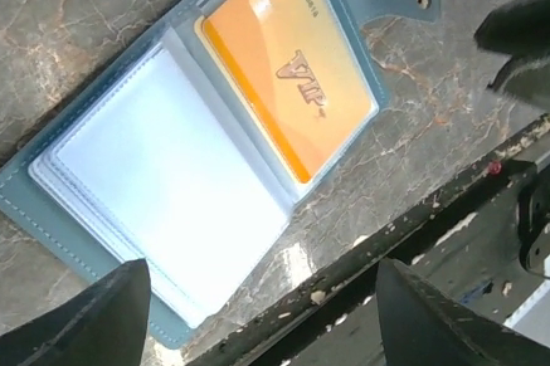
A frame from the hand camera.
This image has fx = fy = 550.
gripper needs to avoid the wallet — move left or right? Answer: Right.
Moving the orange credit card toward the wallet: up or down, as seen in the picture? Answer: Down.
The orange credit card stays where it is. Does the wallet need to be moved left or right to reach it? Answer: Right.
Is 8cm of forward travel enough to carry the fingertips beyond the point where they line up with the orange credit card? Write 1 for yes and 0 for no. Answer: 0
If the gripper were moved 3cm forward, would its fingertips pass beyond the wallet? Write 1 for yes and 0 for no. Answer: 0
